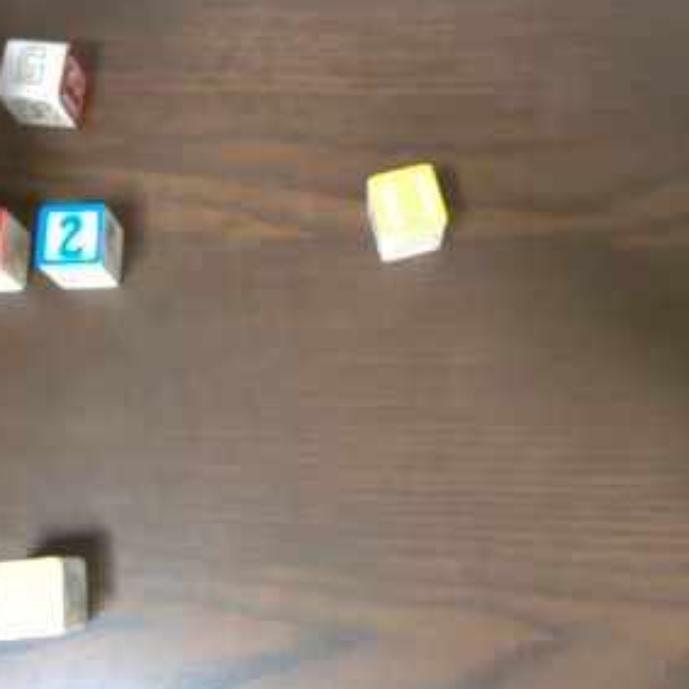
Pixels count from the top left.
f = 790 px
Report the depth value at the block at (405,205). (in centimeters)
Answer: 35.1 centimeters
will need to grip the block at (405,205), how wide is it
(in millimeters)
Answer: 33 millimeters
